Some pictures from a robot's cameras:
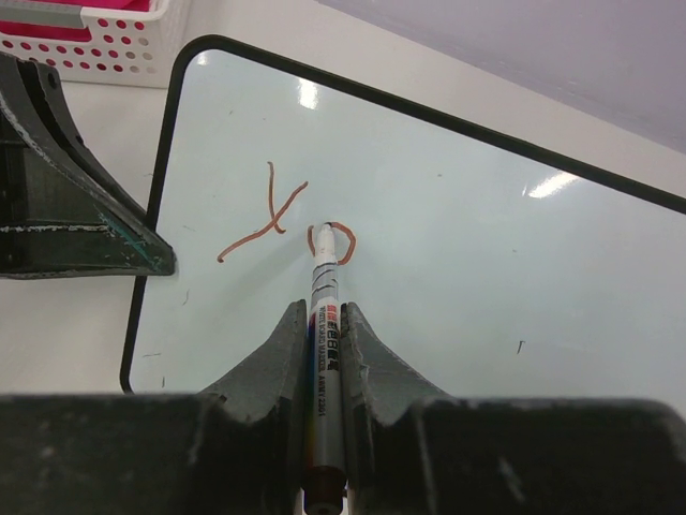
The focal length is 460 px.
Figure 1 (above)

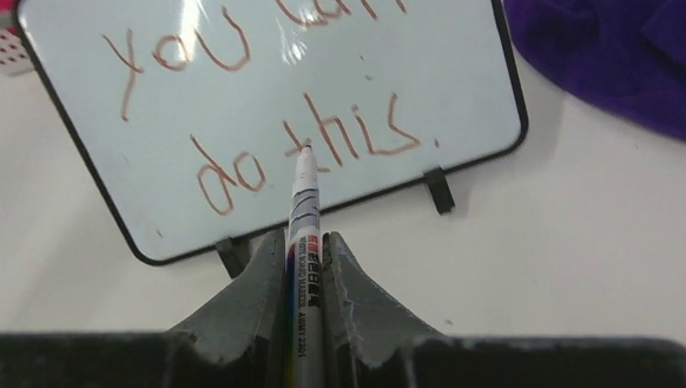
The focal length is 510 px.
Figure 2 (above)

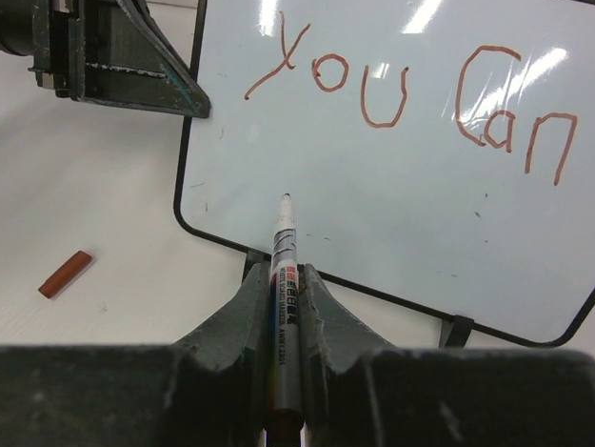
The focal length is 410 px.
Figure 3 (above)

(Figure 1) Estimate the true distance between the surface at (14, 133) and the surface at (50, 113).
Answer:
Roughly 2.2 centimetres.
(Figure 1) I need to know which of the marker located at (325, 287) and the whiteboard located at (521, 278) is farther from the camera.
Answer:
Farther: the whiteboard
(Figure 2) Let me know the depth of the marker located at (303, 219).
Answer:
Roughly 16.1 centimetres.
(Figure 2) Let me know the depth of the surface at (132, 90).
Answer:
I'd say 33.3 centimetres.
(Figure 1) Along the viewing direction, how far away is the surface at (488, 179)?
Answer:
The depth is 18.4 centimetres.
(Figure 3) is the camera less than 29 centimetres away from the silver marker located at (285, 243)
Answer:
Yes.
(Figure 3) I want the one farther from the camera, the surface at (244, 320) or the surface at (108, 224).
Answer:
The surface at (108, 224) lies farther out.
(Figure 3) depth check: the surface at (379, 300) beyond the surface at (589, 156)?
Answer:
Yes.
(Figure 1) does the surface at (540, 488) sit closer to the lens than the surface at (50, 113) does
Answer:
Yes.
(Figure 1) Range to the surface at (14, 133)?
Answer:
It's 20.0 centimetres away.
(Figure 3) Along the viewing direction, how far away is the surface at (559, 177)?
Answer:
Depth: 24.5 centimetres.
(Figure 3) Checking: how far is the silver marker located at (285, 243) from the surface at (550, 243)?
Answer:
That's roughly 18.9 centimetres.
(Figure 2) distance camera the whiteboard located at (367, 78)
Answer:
33.2 centimetres or so.
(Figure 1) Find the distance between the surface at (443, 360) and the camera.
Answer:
It's about 21.6 centimetres away.
